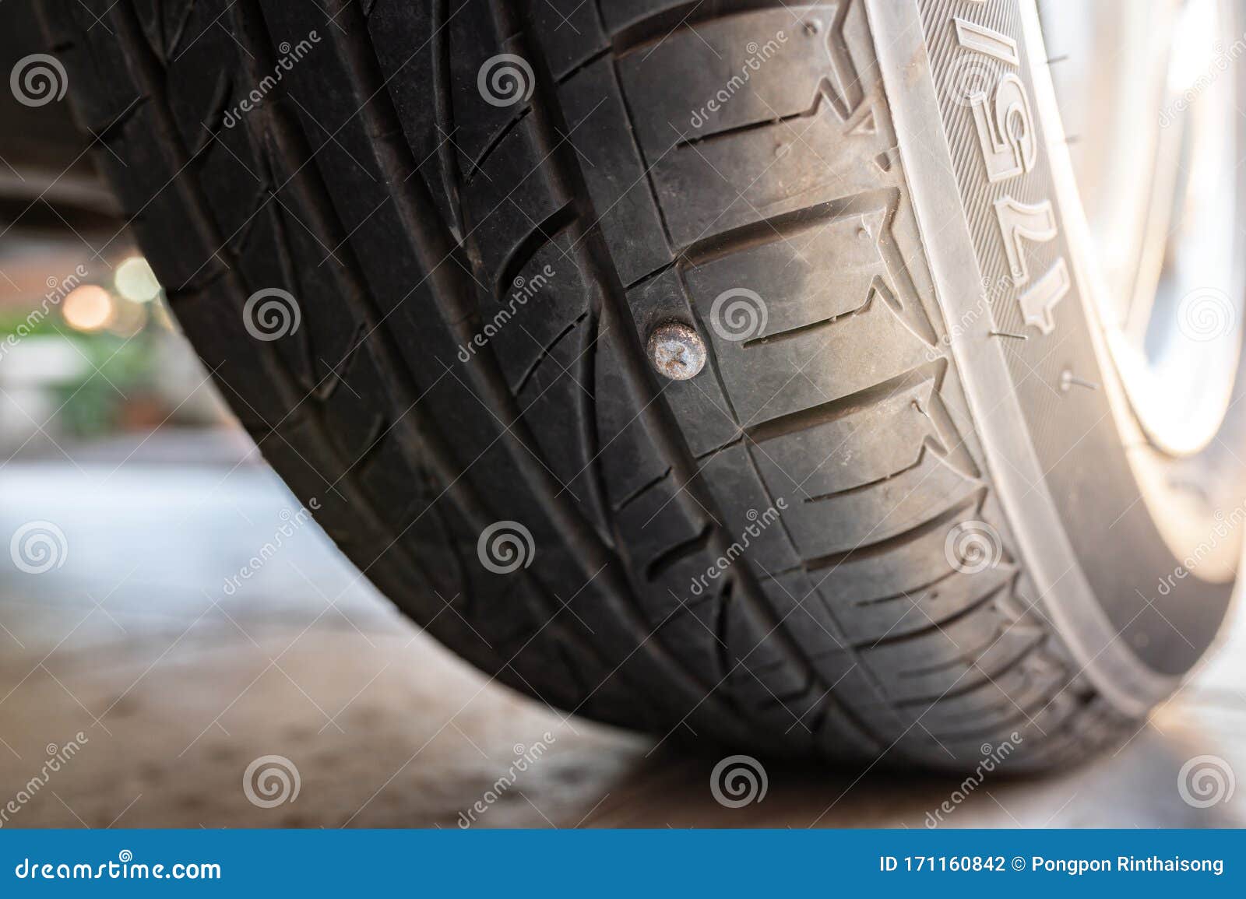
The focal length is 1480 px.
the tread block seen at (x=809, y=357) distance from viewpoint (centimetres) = 23.0
